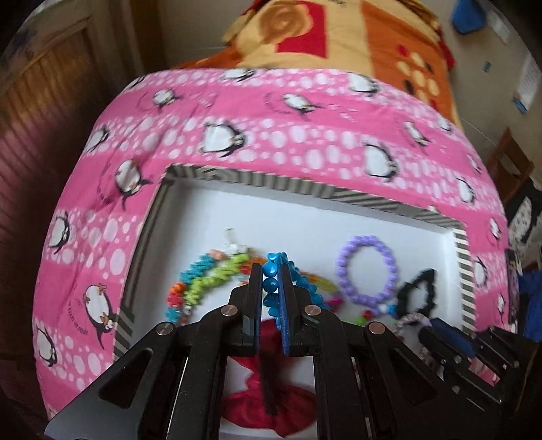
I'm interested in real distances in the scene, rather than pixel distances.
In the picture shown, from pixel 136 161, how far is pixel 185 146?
0.198ft

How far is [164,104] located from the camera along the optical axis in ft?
0.754

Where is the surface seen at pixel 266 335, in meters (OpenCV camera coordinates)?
(-0.001, 0.081, 0.135)

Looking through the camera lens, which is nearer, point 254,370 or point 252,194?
point 254,370

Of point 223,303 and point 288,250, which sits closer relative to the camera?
point 223,303

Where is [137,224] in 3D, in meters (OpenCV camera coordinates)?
(-0.126, 0.003, 0.174)

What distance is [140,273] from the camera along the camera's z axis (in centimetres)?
13.6

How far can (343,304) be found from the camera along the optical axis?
0.161m

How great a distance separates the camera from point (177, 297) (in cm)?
14.3

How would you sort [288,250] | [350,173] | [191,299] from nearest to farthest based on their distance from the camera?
[191,299] → [288,250] → [350,173]

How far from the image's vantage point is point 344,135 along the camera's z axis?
226 millimetres

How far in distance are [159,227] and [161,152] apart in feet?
0.330

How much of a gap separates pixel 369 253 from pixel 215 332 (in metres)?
0.164

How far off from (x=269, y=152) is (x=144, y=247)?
0.155 m

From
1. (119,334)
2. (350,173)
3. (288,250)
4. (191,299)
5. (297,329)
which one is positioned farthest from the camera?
(350,173)

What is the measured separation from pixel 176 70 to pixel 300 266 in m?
0.355

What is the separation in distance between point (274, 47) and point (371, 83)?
172mm

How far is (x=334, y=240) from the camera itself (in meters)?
0.184

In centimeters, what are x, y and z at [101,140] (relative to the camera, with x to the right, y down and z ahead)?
(-22.2, -10.8, 19.6)

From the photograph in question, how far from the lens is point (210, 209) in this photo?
18.6 centimetres

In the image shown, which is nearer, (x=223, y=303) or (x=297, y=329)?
(x=297, y=329)

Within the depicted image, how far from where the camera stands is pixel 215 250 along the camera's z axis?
0.164m

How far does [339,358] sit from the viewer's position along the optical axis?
0.053m
